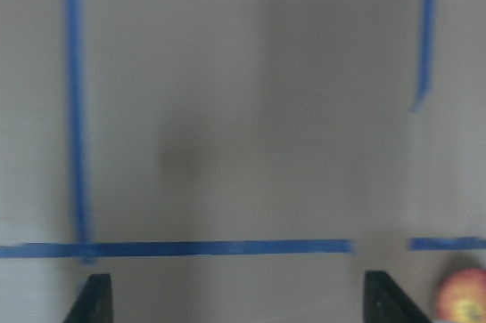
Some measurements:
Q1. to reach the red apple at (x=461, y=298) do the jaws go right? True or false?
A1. true

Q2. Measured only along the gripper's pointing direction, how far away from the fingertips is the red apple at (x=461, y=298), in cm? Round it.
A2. 15 cm along the approach axis.

